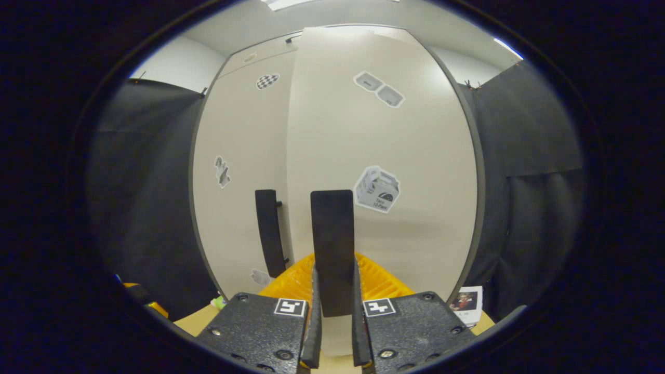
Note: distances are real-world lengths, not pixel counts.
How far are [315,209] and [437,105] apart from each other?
0.182m

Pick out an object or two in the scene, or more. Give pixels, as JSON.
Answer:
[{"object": "small printed card", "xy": [467, 304]}]

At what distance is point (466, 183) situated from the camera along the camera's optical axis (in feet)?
0.450

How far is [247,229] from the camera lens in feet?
0.608

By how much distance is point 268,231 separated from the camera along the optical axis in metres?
0.147

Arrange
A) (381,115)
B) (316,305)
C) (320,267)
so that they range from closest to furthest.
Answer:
(316,305), (320,267), (381,115)

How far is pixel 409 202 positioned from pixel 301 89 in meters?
0.181

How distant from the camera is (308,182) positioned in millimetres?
159

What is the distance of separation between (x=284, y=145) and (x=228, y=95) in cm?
15.4

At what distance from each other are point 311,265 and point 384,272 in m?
0.053

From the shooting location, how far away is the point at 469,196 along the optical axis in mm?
137

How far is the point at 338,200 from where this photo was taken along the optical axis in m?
0.108

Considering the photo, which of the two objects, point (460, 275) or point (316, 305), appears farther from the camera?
point (460, 275)

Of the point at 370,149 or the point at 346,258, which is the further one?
the point at 370,149

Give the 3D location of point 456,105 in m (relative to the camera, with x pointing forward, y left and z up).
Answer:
(0.132, -0.148, 0.117)

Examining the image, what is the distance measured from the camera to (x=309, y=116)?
6.07 inches

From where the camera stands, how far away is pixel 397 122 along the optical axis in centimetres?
14.5

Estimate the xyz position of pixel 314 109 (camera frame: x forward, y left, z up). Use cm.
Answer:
(15.3, 2.0, 9.6)
